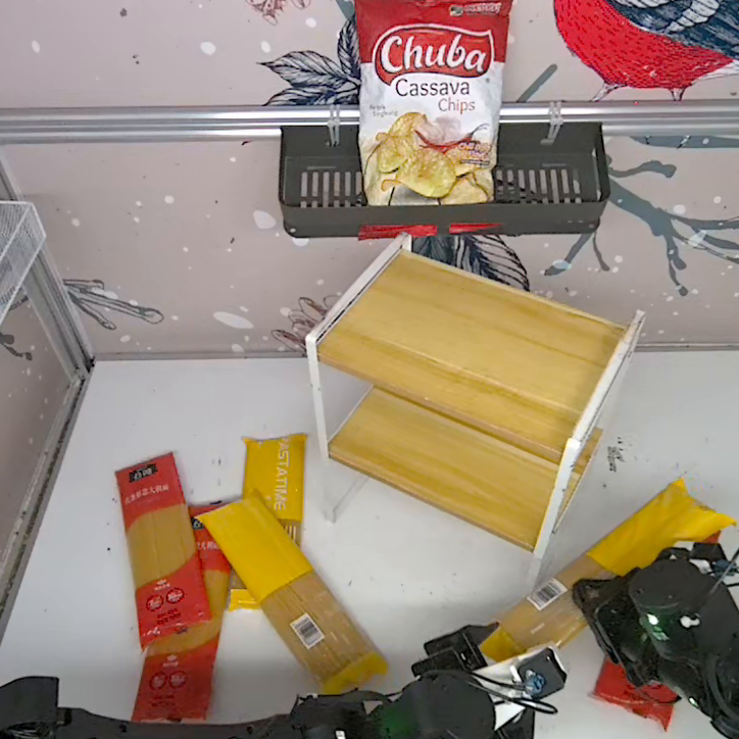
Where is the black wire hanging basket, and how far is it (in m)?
(542, 175), 0.966 m
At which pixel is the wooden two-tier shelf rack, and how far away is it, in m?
(474, 398), 0.737 m
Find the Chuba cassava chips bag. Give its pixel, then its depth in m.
(433, 67), 0.851 m
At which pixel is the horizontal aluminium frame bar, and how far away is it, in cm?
(726, 109), 94.2 cm
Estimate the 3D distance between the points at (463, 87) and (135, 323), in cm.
66.7
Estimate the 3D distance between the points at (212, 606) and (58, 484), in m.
0.335
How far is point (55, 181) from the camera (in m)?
1.026
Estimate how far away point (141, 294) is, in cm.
119.4
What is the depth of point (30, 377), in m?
1.153
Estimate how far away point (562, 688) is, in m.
0.614
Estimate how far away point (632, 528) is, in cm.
81.8
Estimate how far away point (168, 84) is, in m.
0.946
